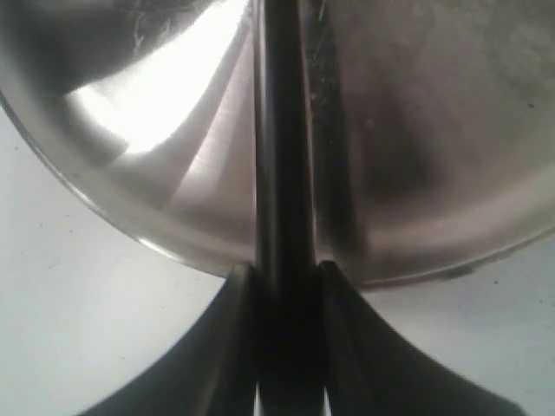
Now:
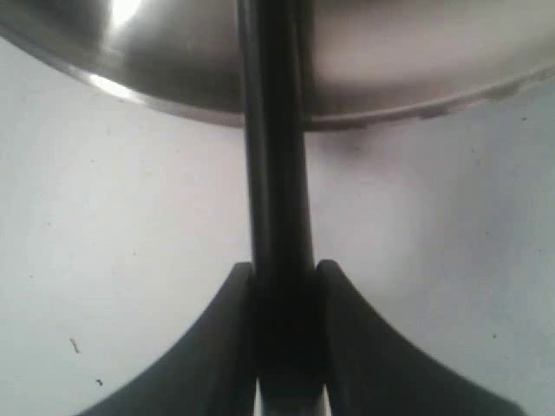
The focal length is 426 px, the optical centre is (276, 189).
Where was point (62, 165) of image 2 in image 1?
[139, 315]
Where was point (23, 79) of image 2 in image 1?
[119, 250]
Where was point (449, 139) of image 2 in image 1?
[439, 303]
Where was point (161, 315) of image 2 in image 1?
out of view
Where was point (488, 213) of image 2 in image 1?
[480, 364]
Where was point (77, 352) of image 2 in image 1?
out of view
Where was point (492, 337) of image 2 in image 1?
out of view
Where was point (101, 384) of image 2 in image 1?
out of view
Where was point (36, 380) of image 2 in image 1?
out of view
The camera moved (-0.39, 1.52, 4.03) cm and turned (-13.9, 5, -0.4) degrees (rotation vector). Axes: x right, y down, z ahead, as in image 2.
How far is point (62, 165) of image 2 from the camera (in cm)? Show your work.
In image 1: (139, 315)
Lens distortion: small
Without the rotation = (139, 315) rotated by (13.9, -5, 0.4) degrees = (103, 209)
Shift in y = 209 - 165 = 44 px
Pixels from centre = 209 - 189 = 20 px
Depth = (focal length × move down - pixels from centre × move ahead) / shift = (426 × 1.52 - 20 × 4.03) / 44 = (647.52 - 80.6) / 44 = 566.92 / 44 = 12.9 cm
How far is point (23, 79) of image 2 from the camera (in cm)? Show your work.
In image 1: (119, 250)
Lens distortion: small
Without the rotation = (119, 250) rotated by (13.9, -5, 0.4) degrees = (76, 145)
Shift in y = 145 - 79 = 66 px
Pixels from centre = 145 - 189 = -44 px
Depth = (focal length × move down - pixels from centre × move ahead) / shift = (426 × 1.52 - (-44) × 4.03) / 66 = (647.52 - (-177.32)) / 66 = 824.84 / 66 = 12.5 cm
